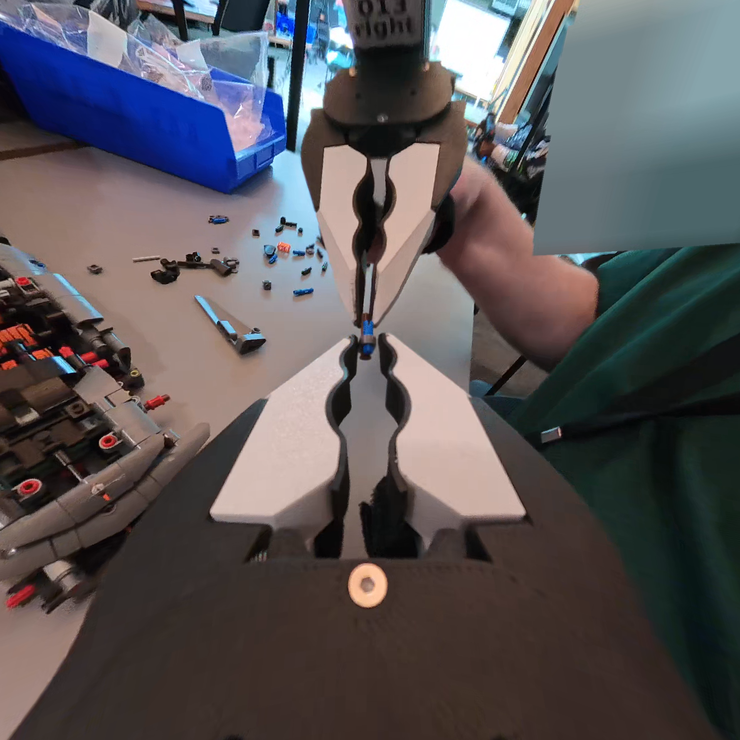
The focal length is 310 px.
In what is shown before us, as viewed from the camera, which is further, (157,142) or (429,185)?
(157,142)

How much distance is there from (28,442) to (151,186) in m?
0.393

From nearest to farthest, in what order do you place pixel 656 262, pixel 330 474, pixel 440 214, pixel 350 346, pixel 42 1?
1. pixel 330 474
2. pixel 350 346
3. pixel 440 214
4. pixel 656 262
5. pixel 42 1

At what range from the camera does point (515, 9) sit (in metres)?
4.062

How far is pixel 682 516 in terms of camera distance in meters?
0.148

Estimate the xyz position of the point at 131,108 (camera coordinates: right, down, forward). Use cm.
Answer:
(-29.7, -32.5, 38.7)

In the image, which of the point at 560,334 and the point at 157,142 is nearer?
the point at 560,334

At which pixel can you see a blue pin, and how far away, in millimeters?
(367, 327), 146 millimeters

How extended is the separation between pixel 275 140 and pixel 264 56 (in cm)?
10.7

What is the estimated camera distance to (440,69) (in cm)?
17.1

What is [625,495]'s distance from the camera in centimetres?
16.9

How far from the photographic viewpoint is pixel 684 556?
14.1 cm

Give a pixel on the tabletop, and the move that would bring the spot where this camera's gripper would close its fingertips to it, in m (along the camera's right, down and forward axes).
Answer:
[140, 224], offset (-0.258, -0.148, 0.197)

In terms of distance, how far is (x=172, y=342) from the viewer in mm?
257

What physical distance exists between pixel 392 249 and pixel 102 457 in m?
0.198

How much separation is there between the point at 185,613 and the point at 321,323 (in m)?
0.295

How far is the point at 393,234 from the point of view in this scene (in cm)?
15.3

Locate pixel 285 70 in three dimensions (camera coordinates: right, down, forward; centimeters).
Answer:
(-95.6, -340.0, 352.3)

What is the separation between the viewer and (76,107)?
396 mm
